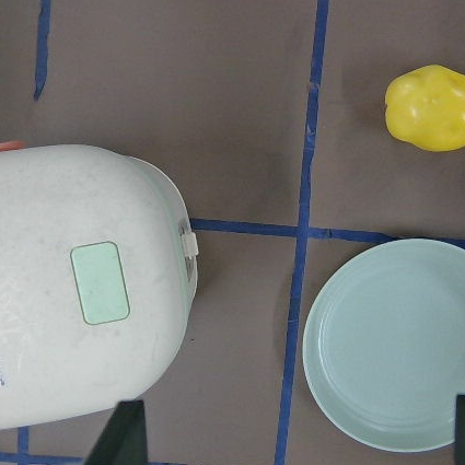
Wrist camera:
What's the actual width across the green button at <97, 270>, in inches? 1.0 in
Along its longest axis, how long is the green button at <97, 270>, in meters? 0.045 m
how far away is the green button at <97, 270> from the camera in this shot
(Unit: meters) 0.283 m
